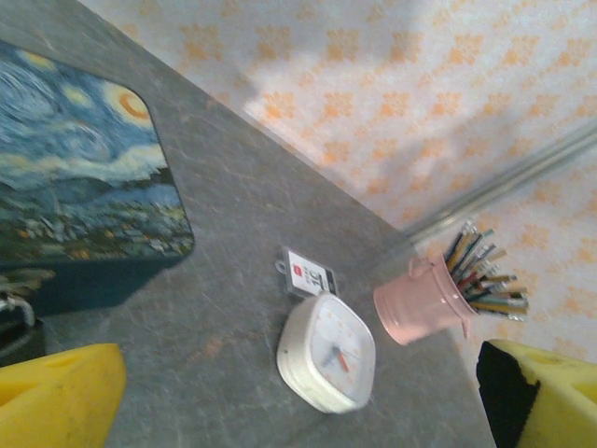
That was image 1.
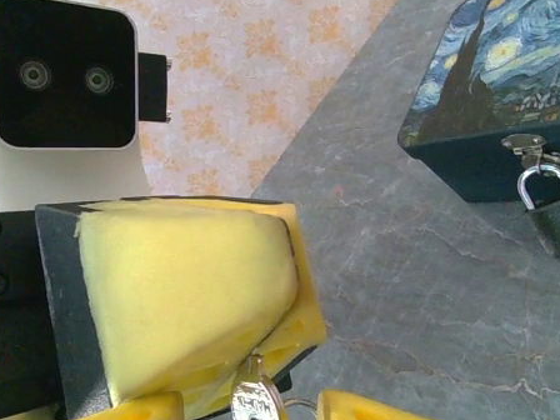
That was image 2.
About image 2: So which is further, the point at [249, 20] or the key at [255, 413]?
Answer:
The point at [249, 20]
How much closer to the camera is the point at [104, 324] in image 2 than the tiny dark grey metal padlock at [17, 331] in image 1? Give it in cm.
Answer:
8.6cm
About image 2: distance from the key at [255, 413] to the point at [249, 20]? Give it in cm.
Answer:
64.5cm
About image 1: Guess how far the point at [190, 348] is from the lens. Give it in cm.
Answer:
26.5cm
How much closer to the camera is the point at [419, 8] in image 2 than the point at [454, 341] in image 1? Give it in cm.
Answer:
17.1cm
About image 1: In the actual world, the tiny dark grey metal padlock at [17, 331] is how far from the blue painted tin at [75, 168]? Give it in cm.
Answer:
8.0cm
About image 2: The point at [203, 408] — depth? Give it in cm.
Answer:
10.0cm
